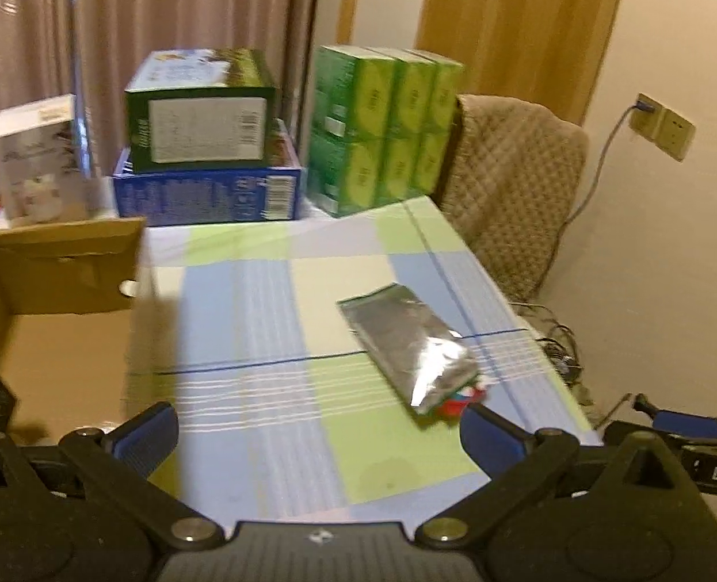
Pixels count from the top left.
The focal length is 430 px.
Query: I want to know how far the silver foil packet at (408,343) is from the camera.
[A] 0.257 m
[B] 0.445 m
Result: [B] 0.445 m
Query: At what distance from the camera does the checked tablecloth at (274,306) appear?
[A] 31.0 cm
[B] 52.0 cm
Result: [B] 52.0 cm
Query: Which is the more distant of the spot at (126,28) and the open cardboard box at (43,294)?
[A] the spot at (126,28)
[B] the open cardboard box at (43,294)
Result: [A] the spot at (126,28)
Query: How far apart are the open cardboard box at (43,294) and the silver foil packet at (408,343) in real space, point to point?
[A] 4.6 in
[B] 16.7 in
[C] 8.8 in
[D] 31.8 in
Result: [B] 16.7 in
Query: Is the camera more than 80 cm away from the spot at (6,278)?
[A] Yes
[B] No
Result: [B] No
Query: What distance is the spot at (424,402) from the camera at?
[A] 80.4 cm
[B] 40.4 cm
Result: [B] 40.4 cm
